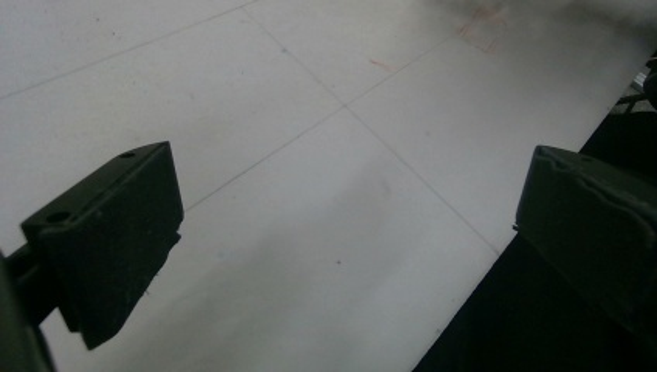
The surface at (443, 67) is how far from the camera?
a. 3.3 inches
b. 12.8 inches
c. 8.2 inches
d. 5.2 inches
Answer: c. 8.2 inches
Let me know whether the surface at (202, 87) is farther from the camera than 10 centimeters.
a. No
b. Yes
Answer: b. Yes
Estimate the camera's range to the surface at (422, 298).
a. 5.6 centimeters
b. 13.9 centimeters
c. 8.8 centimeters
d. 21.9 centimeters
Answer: b. 13.9 centimeters
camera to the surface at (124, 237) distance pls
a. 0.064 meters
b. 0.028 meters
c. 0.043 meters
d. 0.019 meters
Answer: a. 0.064 meters
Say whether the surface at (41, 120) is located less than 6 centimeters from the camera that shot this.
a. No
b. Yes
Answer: a. No
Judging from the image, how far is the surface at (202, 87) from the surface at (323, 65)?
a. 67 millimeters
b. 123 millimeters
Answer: a. 67 millimeters
